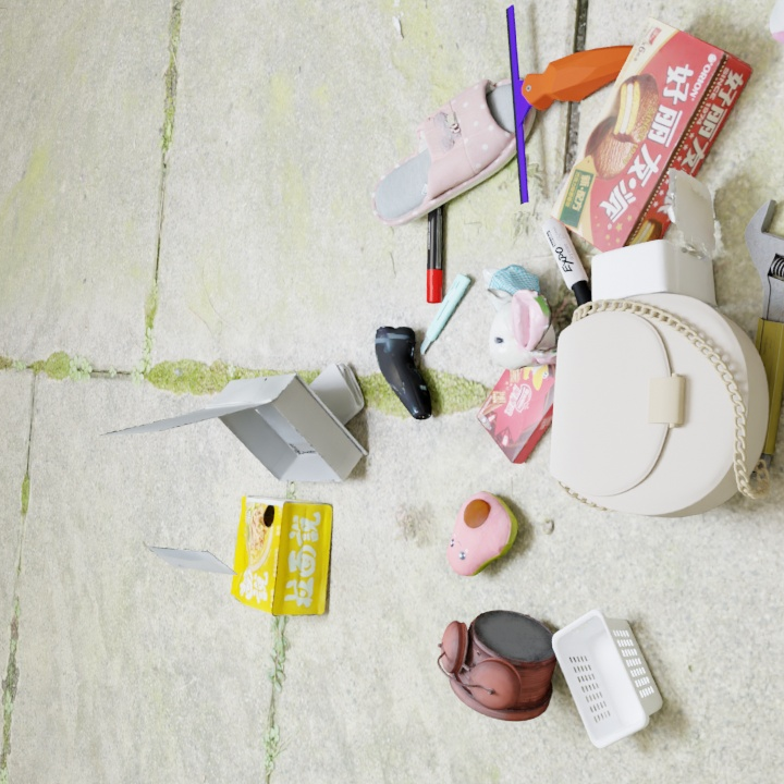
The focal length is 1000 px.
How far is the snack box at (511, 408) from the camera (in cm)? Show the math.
Opposite edges: (555, 366), (500, 448)
Real size across the line of sight ≈ 11.8 cm
Size in pixels = √((555 − 500)² + (448 − 366)²) = 99 px
Distance from the camera = focal length × real size / size in pixels = 1000 × 11.8 / 99 = 119.2 cm
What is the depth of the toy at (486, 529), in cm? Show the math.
Opposite edges: (447, 561), (512, 511)
Real size across the line of sight ≈ 9.9 cm
Size in pixels = √((512 − 447)² + (561 − 511)²) = 82 px
Distance from the camera = focal length × real size / size in pixels = 1000 × 9.9 / 82 = 120.7 cm
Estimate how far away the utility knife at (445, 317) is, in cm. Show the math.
Opposite edges: (467, 274), (419, 352)
Real size across the line of sight ≈ 11.8 cm
Size in pixels = √((467 − 419)² + (352 − 274)²) = 92 px
Distance from the camera = focal length × real size / size in pixels = 1000 × 11.8 / 92 = 128.3 cm
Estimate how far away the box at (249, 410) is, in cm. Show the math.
Opposite edges: (108, 434), (361, 398)
Real size across the line of sight ≈ 33.7 cm
Size in pixels = √((361 − 108)² + (434 − 398)²) = 256 px
Distance from the camera = focal length × real size / size in pixels = 1000 × 33.7 / 256 = 131.6 cm
